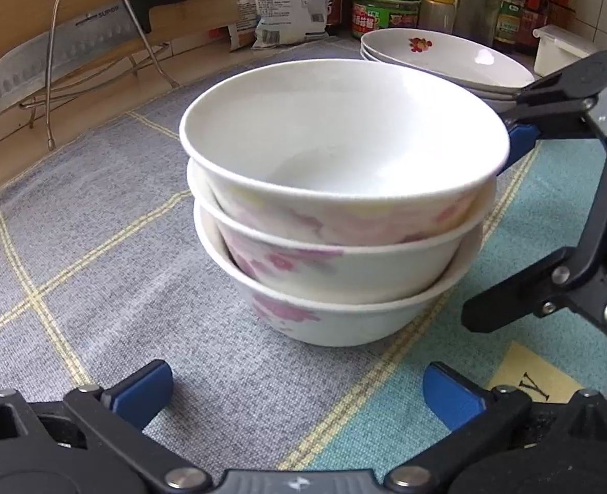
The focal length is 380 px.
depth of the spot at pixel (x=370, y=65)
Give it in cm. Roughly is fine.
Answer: 16 centimeters
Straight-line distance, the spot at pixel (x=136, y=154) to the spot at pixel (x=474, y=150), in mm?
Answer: 239 millimeters
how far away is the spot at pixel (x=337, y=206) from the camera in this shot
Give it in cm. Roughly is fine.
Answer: 8 centimeters
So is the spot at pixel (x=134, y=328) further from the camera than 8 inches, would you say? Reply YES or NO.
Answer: NO
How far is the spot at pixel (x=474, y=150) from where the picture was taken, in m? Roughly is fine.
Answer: 0.12 meters
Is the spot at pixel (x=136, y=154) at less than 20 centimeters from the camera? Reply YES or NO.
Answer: NO
